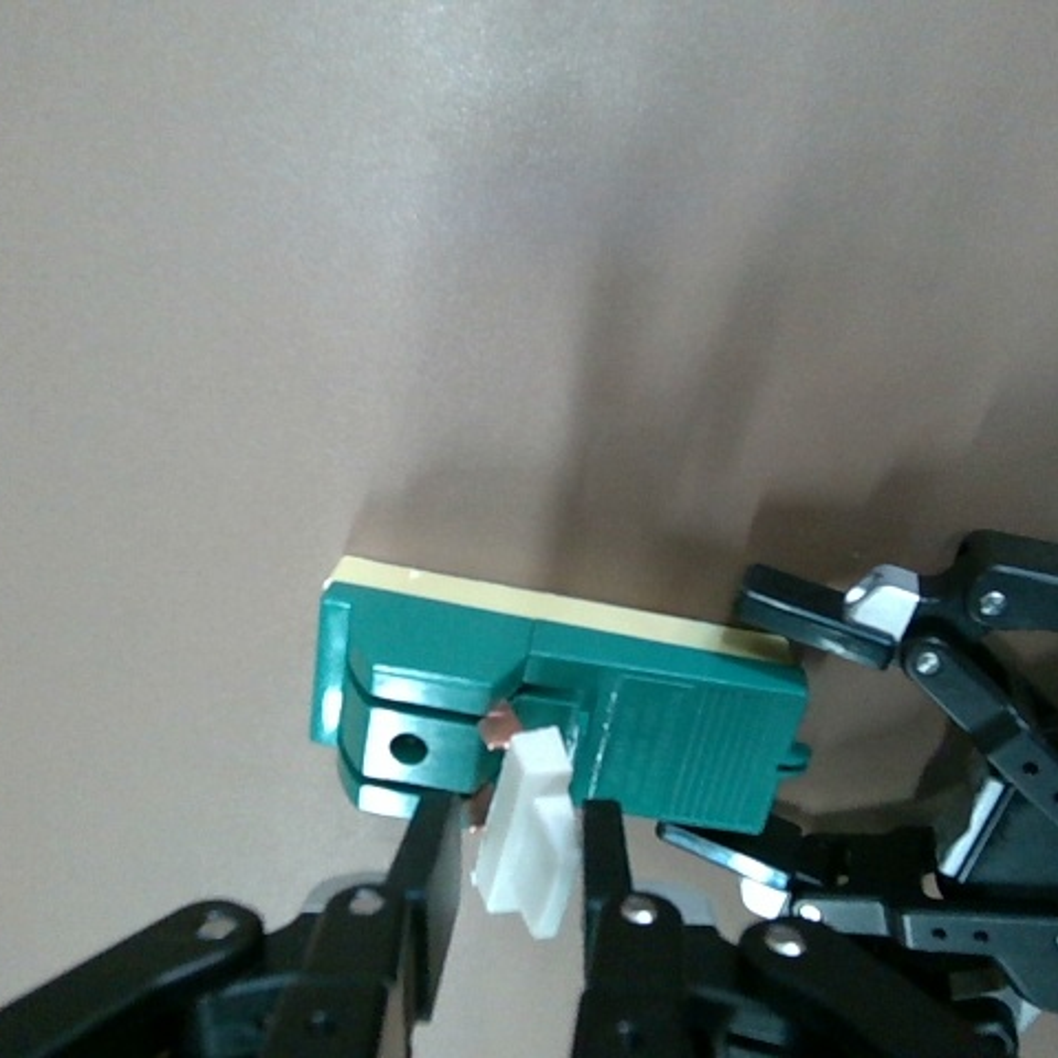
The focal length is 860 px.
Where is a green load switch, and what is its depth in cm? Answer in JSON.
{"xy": [675, 710], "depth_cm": 20.0}
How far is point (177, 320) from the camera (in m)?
0.203
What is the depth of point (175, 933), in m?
0.112
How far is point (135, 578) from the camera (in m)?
0.229
